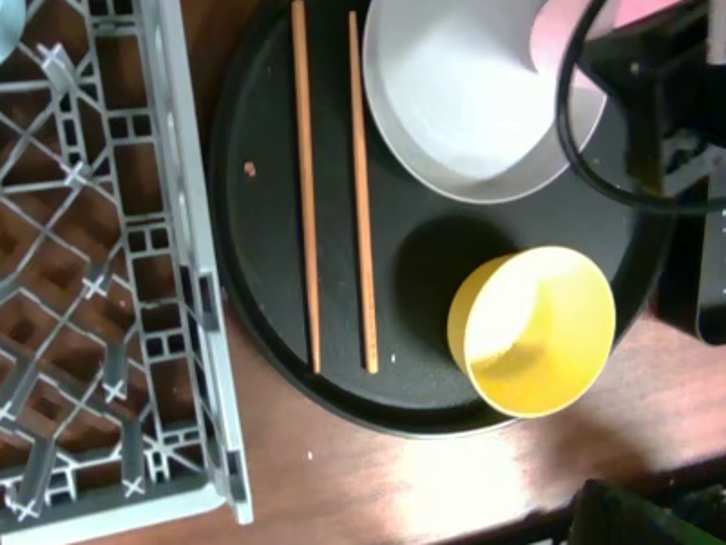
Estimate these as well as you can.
remaining end effector advance to the yellow bowl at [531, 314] ... 333 mm
the yellow bowl lateral side vs the fingertips ... right
